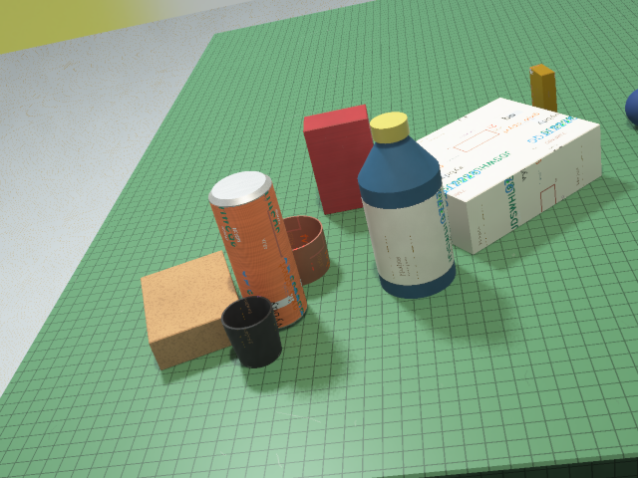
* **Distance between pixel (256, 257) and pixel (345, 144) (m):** 0.202m
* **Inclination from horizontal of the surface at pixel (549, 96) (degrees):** 90°
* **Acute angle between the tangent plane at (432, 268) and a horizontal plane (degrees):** 90°
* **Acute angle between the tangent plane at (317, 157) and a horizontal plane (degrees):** 90°
